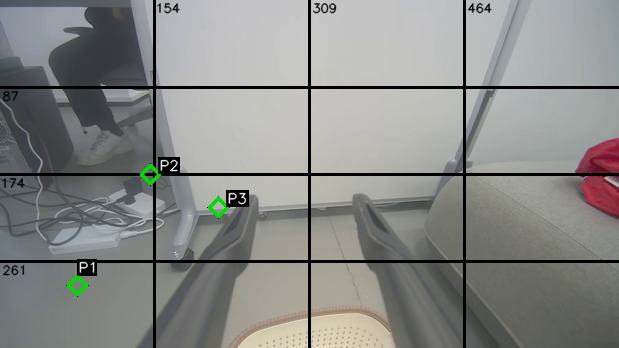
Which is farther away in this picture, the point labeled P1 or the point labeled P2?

point labeled P2

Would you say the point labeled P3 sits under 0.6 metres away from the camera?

nope

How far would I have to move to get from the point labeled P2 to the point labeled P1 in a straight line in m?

0.616

